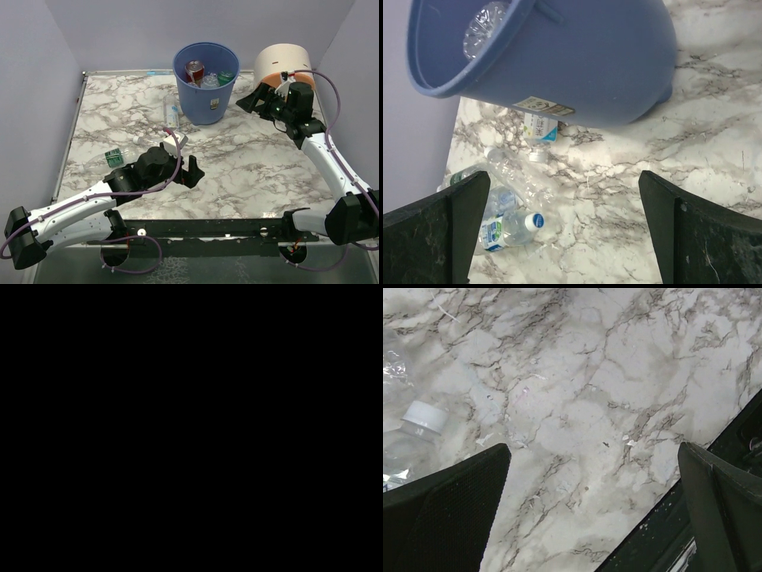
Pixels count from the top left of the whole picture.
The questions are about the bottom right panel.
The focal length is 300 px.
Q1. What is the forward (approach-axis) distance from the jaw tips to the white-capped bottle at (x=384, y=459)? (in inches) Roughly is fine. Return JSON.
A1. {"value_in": 1}

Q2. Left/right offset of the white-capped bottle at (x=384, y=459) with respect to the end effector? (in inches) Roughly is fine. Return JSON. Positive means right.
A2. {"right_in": -6}

